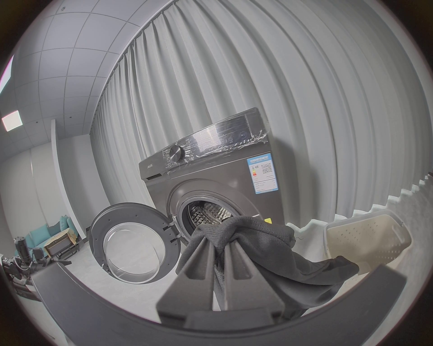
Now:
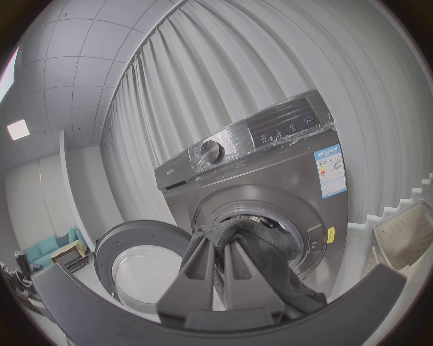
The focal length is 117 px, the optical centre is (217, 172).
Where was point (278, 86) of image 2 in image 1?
[255, 90]
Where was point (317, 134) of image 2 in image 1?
[249, 145]
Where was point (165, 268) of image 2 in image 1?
[144, 241]
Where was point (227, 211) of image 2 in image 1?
[189, 198]
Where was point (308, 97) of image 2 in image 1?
[246, 115]
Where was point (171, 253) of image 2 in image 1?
[149, 229]
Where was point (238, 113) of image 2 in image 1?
[217, 113]
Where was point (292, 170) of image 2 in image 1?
[231, 171]
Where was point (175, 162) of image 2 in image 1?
[153, 158]
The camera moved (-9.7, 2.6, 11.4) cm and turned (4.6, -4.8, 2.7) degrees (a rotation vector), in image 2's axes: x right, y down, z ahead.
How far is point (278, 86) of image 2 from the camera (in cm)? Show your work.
Same point in image 1: (255, 90)
Lens distortion: too large to triangulate
Depth by eye ~ 59.9 cm
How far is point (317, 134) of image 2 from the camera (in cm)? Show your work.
Same point in image 1: (249, 145)
Lens distortion: too large to triangulate
Depth by eye ~ 19.3 cm
